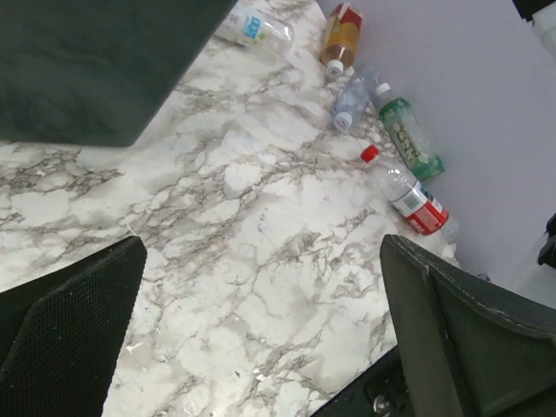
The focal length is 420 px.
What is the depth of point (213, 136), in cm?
62.3
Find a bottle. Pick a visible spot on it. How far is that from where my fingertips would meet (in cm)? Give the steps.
Where the fingertips would meet: at (261, 244), depth ~ 14.9 cm
Bottle: at (395, 110), depth ~ 84.3 cm
Ahead = object depth - fingertip depth = 84.3 - 14.9 = 69.4 cm
Right of the fingertips ~ 23.8 cm
Down from the fingertips ~ -18.4 cm
Straight-line distance = sqrt(ahead**2 + right**2 + down**2) = sqrt(69.4**2 + 23.8**2 + (-18.4)**2) = 75.6 cm
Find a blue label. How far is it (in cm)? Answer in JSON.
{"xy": [253, 23], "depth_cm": 68.5}
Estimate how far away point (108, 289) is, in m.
0.117
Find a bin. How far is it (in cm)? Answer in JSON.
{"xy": [50, 42], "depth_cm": 32.7}
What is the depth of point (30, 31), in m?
0.311
